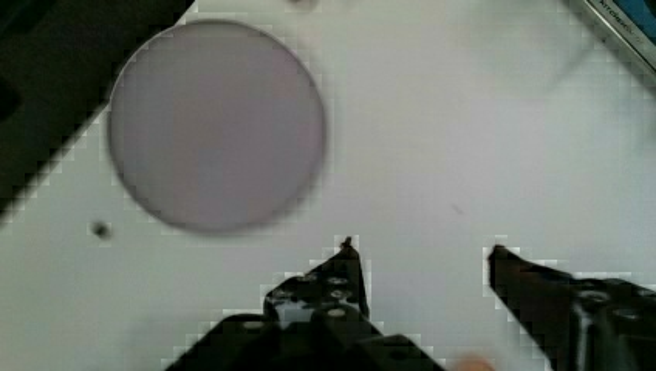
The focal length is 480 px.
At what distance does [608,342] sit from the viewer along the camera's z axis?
115 mm

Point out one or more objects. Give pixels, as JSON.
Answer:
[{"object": "lilac plate", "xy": [215, 124]}]

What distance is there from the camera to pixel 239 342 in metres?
0.094

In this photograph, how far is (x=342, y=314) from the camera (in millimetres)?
108

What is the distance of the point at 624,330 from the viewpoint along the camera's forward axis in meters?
0.112

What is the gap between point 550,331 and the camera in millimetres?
142

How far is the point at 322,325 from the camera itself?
4.06 inches

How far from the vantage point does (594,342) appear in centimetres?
12.1

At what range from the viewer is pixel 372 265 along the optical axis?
0.414 meters

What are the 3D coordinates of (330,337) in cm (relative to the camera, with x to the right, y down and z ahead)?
(-0.1, 3.2, 9.8)
